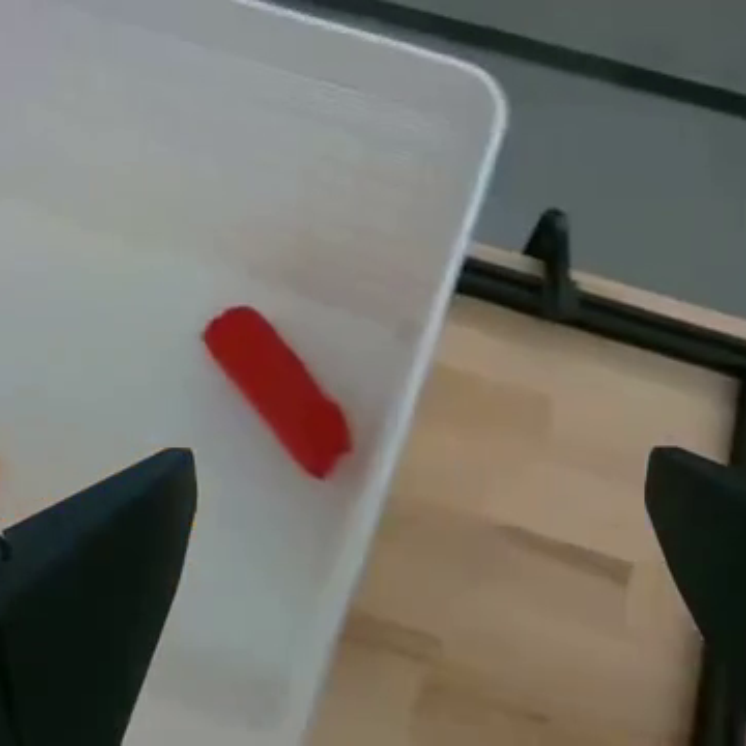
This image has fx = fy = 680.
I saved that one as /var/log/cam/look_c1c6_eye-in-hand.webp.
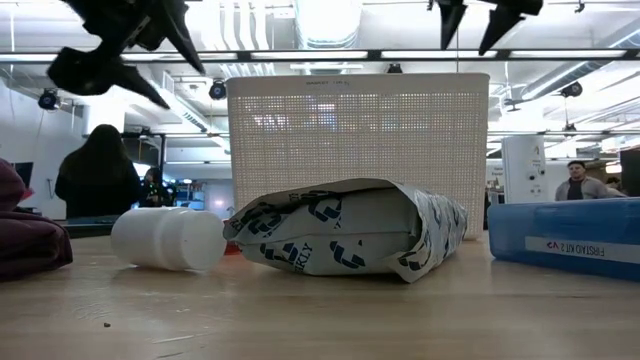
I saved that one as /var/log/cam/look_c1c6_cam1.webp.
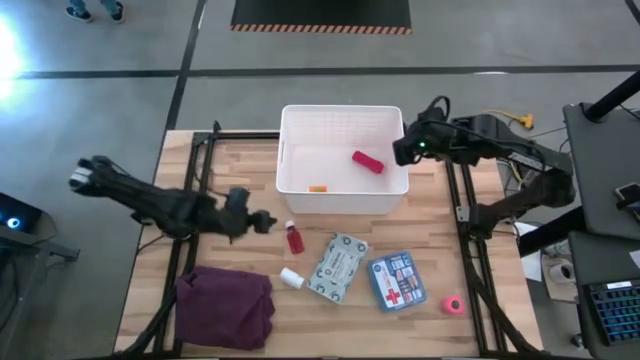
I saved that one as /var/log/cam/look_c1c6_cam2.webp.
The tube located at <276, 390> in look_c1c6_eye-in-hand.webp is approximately 3.8cm in width.
